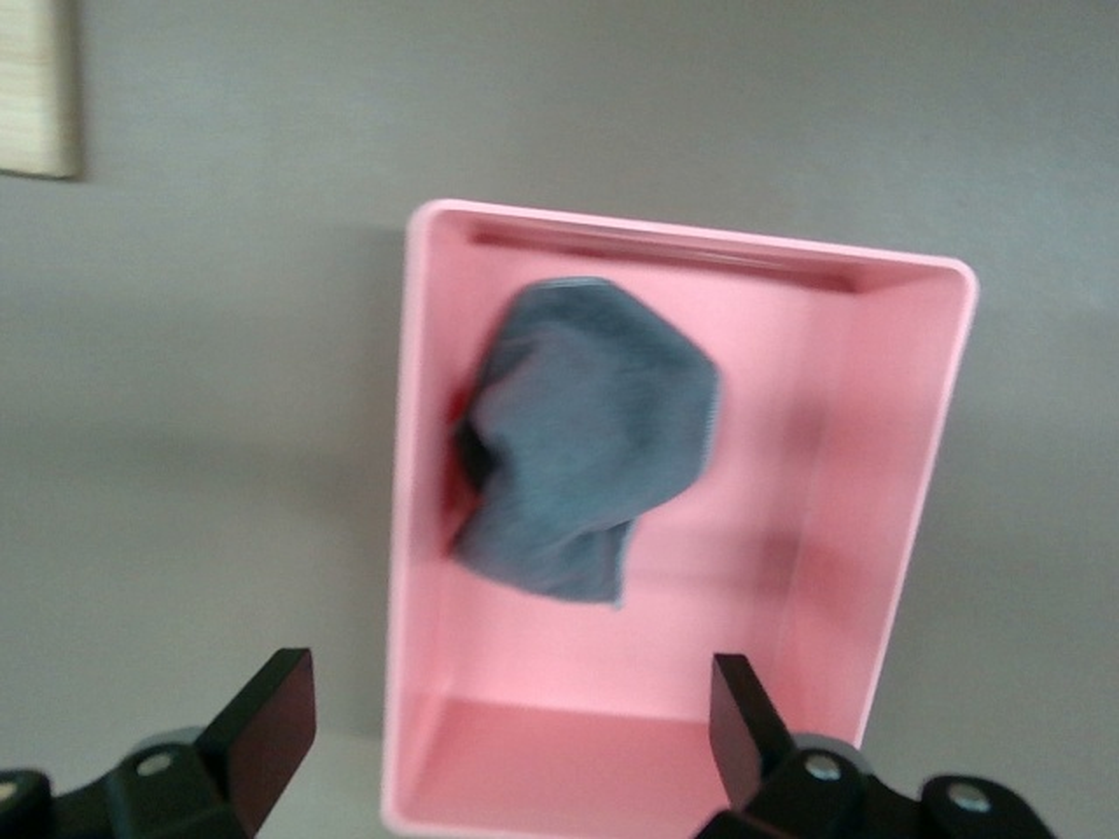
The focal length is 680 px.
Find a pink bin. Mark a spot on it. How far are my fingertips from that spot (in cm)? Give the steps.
Where the fingertips would meet: pixel (519, 668), depth ≈ 16.4 cm
Pink bin: pixel (546, 717), depth ≈ 43.9 cm
Forward = object depth - fingertip depth = 43.9 - 16.4 = 27.5 cm
Right of the fingertips ≈ -0.1 cm
Down from the fingertips ≈ 13.3 cm
Total distance = √(forward² + right² + down²) = √(27.5² + (-0.1)² + 13.3²) = 30.5 cm
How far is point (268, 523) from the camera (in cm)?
41.9
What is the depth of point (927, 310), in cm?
31.9
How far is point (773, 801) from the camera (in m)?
0.096
